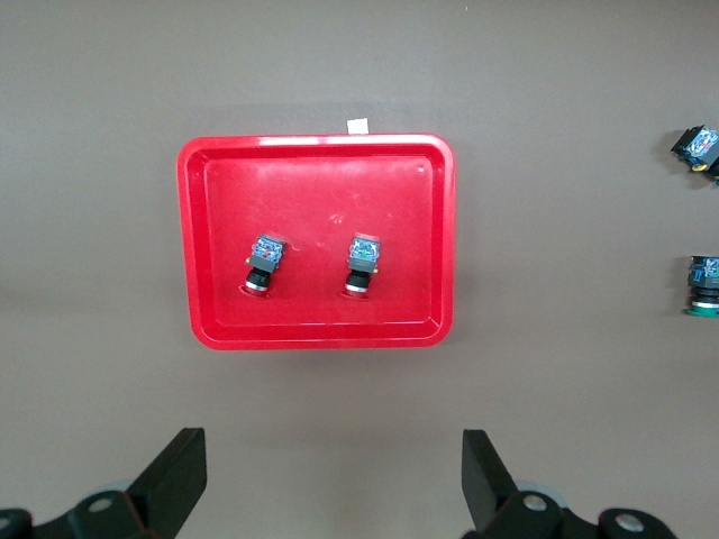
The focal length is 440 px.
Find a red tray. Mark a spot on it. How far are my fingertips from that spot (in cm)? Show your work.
Where the fingertips would meet: pixel (335, 438), depth ≈ 16.4 cm
Red tray: pixel (310, 191), depth ≈ 54.5 cm
Forward = object depth − fingertip depth = 54.5 − 16.4 = 38.1 cm
Right of the fingertips ≈ -5.5 cm
Down from the fingertips ≈ -16.6 cm
Straight-line distance = √(forward² + right² + down²) = √(38.1² + (-5.5)² + (-16.6)²) = 41.9 cm
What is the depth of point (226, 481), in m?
0.62
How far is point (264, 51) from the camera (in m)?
0.52
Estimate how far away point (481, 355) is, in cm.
58.9
